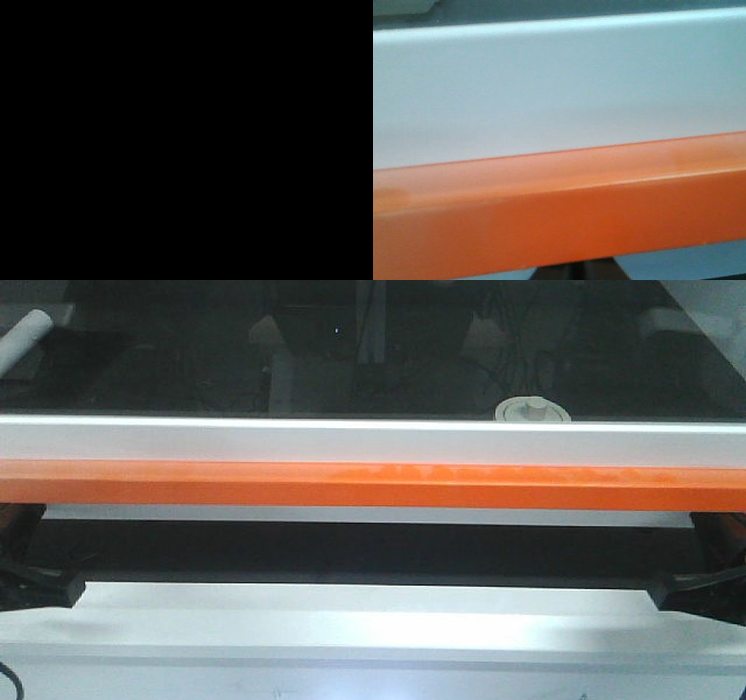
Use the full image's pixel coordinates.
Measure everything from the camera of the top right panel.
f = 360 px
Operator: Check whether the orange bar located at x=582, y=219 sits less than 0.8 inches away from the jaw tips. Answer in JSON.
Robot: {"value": false}
